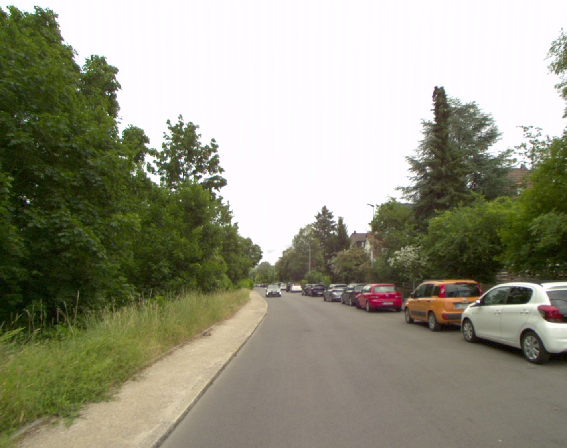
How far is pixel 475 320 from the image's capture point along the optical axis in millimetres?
7804

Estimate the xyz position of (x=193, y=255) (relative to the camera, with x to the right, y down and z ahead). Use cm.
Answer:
(-496, 183, 2050)

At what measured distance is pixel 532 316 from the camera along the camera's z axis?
597 centimetres

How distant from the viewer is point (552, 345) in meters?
5.44

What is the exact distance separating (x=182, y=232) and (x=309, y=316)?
8862 millimetres

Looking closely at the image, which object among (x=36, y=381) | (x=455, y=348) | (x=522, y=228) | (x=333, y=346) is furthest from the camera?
(x=522, y=228)

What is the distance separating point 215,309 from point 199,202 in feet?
29.7

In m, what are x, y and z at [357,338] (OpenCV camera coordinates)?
(2.18, 3.31, 10.07)

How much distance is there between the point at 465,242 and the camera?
16066 mm

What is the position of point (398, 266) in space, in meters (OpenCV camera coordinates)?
(7.98, 2.99, 24.58)

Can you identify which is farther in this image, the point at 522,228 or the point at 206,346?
the point at 522,228

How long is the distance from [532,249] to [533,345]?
6.95 m

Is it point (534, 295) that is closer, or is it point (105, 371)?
point (105, 371)

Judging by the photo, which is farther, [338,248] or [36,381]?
[338,248]

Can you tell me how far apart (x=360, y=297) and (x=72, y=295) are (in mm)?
14143

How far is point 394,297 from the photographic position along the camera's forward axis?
57.0 feet

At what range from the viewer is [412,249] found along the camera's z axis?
22.1 metres

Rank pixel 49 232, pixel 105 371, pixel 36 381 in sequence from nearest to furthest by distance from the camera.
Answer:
1. pixel 36 381
2. pixel 105 371
3. pixel 49 232

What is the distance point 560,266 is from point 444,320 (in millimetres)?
4977

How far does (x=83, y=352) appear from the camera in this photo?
17.1ft

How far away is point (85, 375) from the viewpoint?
4803 millimetres

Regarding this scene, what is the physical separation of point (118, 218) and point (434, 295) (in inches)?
405

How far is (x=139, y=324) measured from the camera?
28.7 feet
